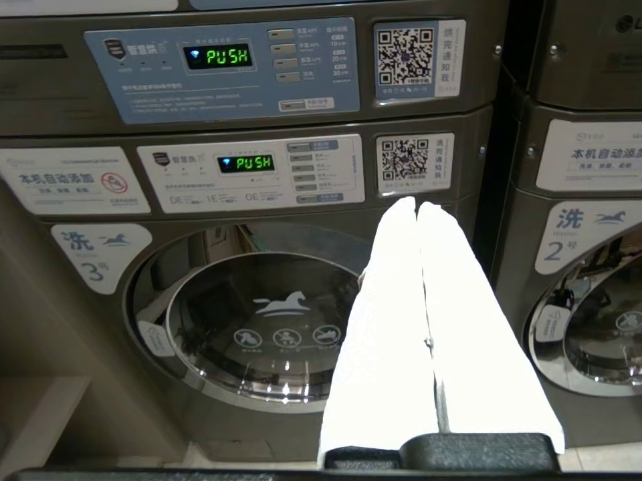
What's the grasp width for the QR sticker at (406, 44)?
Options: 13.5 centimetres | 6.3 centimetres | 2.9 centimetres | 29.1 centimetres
6.3 centimetres
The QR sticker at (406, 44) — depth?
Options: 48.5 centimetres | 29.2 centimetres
48.5 centimetres
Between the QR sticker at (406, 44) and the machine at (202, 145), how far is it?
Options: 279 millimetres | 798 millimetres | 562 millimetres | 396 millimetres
279 millimetres
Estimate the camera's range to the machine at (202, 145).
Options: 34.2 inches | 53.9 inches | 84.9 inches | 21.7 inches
21.7 inches
